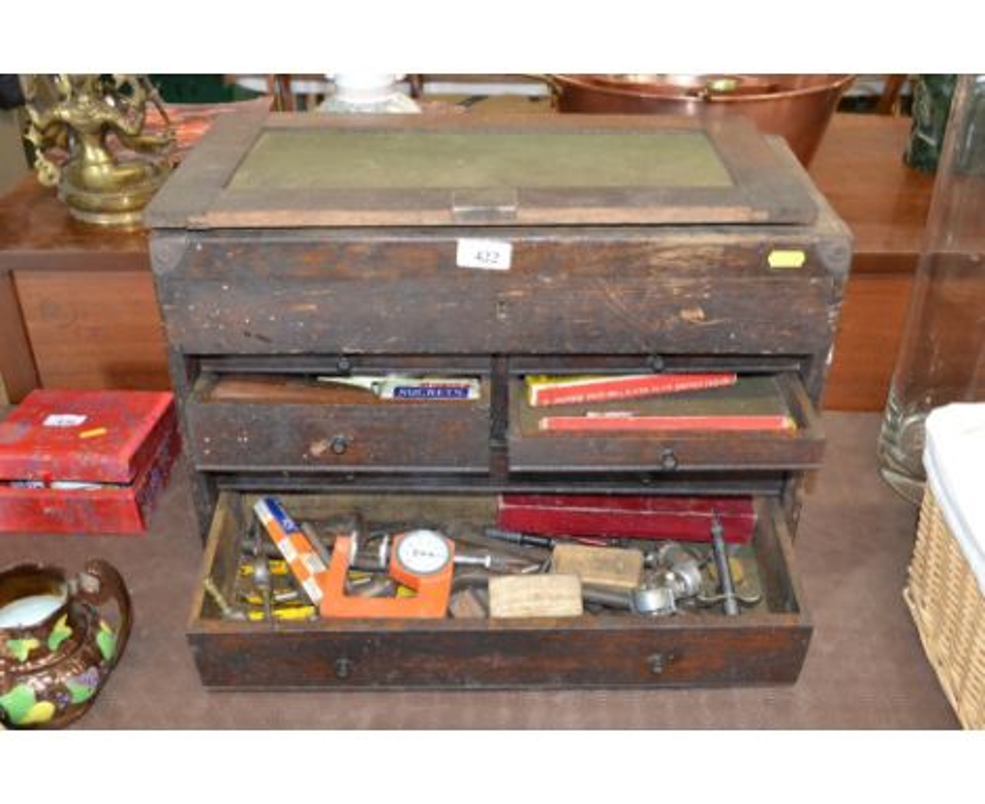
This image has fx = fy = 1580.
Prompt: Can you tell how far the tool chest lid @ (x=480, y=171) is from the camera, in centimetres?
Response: About 107.6cm from the camera.

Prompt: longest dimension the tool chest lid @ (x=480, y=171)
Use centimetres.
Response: 42.8cm or so.

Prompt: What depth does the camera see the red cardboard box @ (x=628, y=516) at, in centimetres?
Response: Somewhere near 118.4cm.

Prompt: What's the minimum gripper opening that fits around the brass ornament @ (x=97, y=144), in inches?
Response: The brass ornament @ (x=97, y=144): about 5.0in.

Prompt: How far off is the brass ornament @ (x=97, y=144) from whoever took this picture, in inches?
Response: Depth: 53.6in.

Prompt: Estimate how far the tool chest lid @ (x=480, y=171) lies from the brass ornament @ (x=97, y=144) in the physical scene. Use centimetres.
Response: It comes to 44.2cm.

